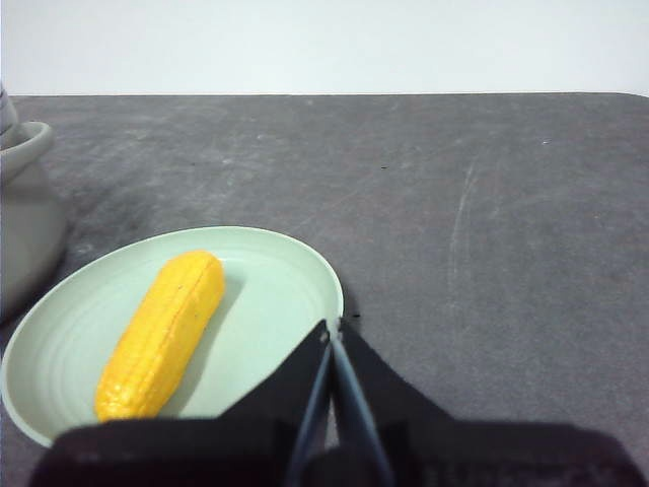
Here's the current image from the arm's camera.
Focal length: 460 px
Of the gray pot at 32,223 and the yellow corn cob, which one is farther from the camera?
The gray pot.
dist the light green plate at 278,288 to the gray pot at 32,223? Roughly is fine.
~7 inches.
